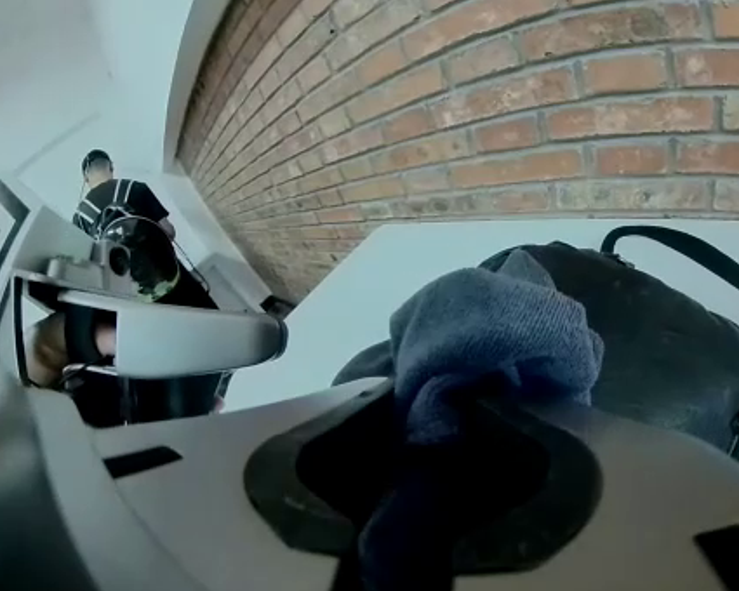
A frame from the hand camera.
Input: Depth check: which is nearer the camera, the cloth at [494, 331] or the spot at pixel [207, 171]?
(A) the spot at pixel [207, 171]
(B) the cloth at [494, 331]
Output: B
Input: Out of the spot at pixel [572, 275] and the spot at pixel [475, 218], which one is the farther away?
(A) the spot at pixel [572, 275]
(B) the spot at pixel [475, 218]
Output: B
Input: The spot at pixel [207, 171] is how far from the cloth at [494, 331]?
(A) 355 centimeters
(B) 181 centimeters
Output: B
Input: what is distance of the spot at pixel [567, 226] to the camera
(A) 34 centimeters
(B) 9 centimeters
(C) 17 centimeters
Output: A
Input: Looking at this photo, is the spot at pixel [252, 390] farther from the camera than the spot at pixel [661, 226]?
(A) Yes
(B) No
Output: A
